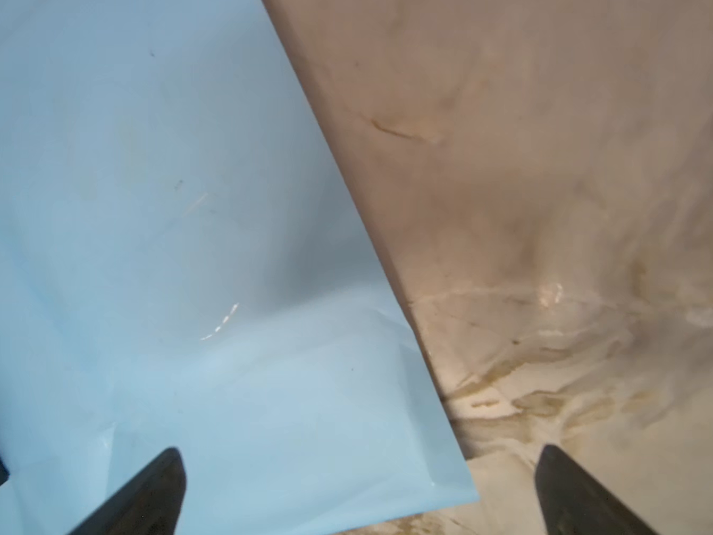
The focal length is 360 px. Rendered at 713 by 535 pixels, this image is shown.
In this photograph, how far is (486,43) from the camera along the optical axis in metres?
0.094

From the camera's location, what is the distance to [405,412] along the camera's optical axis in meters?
0.130

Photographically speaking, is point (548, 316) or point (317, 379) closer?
point (548, 316)

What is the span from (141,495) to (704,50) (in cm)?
16.2

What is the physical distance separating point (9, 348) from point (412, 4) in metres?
0.203

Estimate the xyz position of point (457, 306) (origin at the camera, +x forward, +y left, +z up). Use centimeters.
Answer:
(11.6, -3.3, -1.2)

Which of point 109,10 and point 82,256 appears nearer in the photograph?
point 109,10

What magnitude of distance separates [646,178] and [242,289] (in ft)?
0.418

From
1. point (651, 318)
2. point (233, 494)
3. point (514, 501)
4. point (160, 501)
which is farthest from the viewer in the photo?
point (233, 494)

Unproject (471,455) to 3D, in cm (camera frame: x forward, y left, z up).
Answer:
(13.0, -4.2, -6.4)

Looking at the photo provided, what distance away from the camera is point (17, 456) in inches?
7.01

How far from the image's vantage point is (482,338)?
0.384 feet

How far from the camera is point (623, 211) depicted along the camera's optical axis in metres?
0.099

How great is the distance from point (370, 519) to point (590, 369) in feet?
0.334

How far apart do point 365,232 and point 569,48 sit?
72 millimetres

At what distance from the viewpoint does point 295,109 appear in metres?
0.108

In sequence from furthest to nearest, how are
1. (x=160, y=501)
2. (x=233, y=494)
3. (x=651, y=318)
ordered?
1. (x=233, y=494)
2. (x=651, y=318)
3. (x=160, y=501)

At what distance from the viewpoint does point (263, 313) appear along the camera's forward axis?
13.0cm

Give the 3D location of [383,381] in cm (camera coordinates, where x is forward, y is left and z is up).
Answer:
(12.8, -1.0, -3.8)

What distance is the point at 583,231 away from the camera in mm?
102

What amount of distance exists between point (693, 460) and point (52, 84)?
24.0cm

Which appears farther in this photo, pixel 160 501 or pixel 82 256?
pixel 82 256

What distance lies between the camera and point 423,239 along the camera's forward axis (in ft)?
0.366
